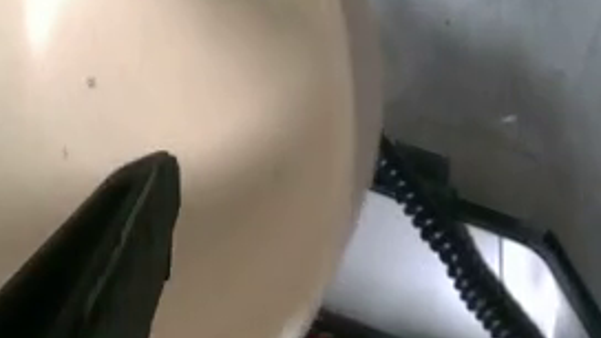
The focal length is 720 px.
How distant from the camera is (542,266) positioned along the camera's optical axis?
0.46 metres

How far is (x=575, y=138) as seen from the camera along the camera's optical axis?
2.180 ft

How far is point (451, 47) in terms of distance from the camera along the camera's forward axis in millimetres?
689

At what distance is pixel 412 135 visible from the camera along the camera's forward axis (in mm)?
721

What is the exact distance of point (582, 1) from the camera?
642mm

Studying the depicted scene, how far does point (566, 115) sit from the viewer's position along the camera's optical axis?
0.67 metres

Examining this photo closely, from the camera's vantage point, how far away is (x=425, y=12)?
0.69 m

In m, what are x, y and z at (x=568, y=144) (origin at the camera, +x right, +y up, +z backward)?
(0.259, 0.024, -0.667)

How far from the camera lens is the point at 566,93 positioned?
26.02 inches

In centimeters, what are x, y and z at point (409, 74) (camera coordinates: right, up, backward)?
(10.9, 9.4, -70.8)

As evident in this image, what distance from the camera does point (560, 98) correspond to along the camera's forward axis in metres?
0.66
